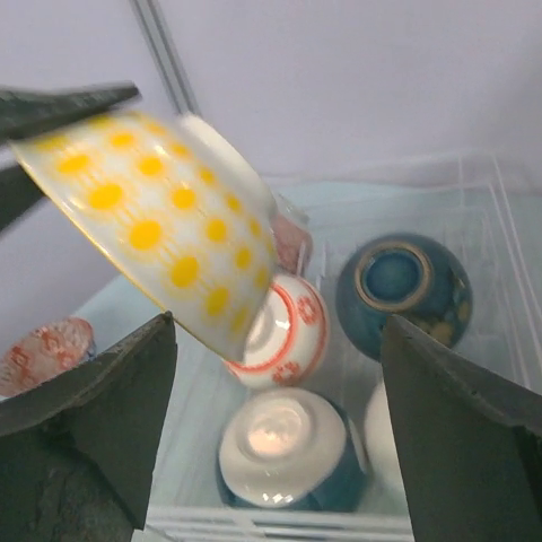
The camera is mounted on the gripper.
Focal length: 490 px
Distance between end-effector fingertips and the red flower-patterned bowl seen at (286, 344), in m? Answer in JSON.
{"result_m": 0.265}
